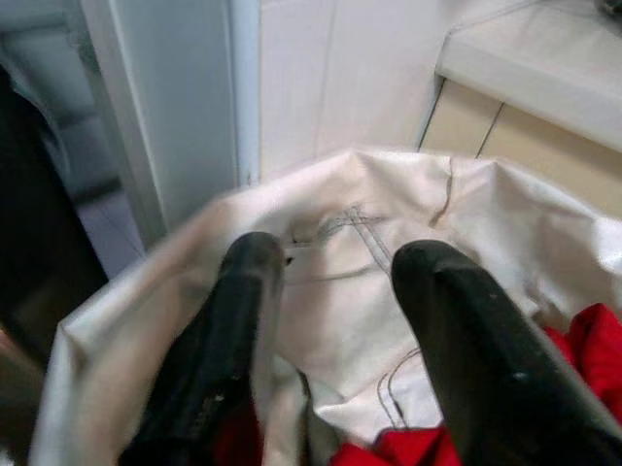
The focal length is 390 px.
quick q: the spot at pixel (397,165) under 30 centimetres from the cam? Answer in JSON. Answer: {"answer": true}
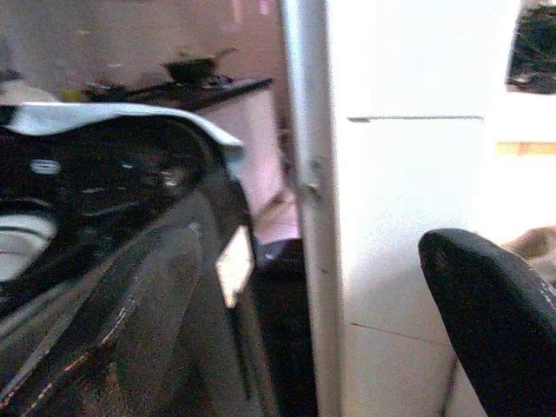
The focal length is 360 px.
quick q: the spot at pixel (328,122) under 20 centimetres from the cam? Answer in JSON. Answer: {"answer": false}
